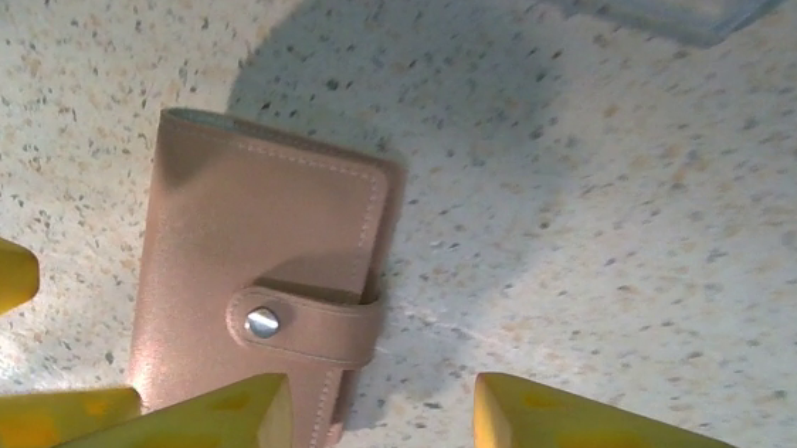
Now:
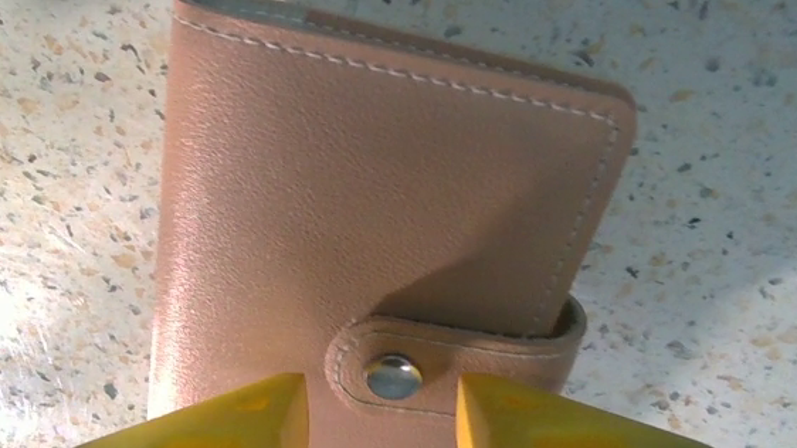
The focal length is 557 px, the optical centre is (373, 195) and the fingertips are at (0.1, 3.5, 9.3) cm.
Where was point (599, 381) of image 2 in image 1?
[414, 355]
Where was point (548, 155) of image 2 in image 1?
[344, 197]
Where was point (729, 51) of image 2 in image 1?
[456, 147]
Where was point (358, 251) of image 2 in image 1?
[248, 250]
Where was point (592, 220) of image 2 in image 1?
[383, 238]
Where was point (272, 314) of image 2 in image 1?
[202, 288]
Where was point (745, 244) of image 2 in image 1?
[486, 261]
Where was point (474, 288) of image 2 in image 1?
[310, 271]
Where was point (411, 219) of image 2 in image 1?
[275, 230]
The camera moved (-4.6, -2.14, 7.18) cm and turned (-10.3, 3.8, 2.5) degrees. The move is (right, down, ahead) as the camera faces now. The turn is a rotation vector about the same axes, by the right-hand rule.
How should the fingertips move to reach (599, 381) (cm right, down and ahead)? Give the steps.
In image 1: (414, 355)
Lens distortion: small
Corrected for the turn = (414, 355) rotated by (10.3, -3.8, -2.5) degrees = (381, 249)
Disparity in x = 381 - 599 = -218 px
Pixels from centre = 381 - 373 = 8 px
Depth = (focal length * move right - pixels from centre * move ahead) / disparity = (557 * (-4.6) - 8 * 7.18) / (-218) = (-2562.2 - 57.44) / (-218) = -2619.64 / (-218) = 12.0 cm
Right of the camera = (x - centre x) * depth / focal length = (599 - 373) * 12.0 / 557 = 4.9 cm
Down from the camera = (y - centre y) * depth / focal length = (381 - 195) * 12.0 / 557 = 4.0 cm
From the fingertips = (right, down, depth) - fingertips = (4.9, 4.0, 12.0) - (0.1, 3.5, 9.3) = (4.8, 0.5, 2.7) cm
Between the fingers? no
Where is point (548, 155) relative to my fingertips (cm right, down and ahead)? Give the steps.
In image 1: (344, 197)
Lens distortion: small
Corrected for the turn = (344, 197) rotated by (10.3, -3.8, -2.5) degrees = (304, 98)
Disparity in x = 304 - 548 = -244 px
Pixels from centre = 304 - 373 = -69 px
Depth = (focal length * move right - pixels from centre * move ahead) / disparity = (557 * (-4.6) - (-69) * 7.18) / (-244) = (-2562.2 - (-495.42)) / (-244) = -2066.78 / (-244) = 8.5 cm
Right of the camera = (x - centre x) * depth / focal length = (548 - 373) * 8.5 / 557 = 2.7 cm
Down from the camera = (y - centre y) * depth / focal length = (155 - 195) * 8.5 / 557 = -0.6 cm
From the fingertips = (right, down, depth) - fingertips = (2.7, -0.6, 8.5) - (0.1, 3.5, 9.3) = (2.6, -4.1, -0.8) cm
Between the fingers? no
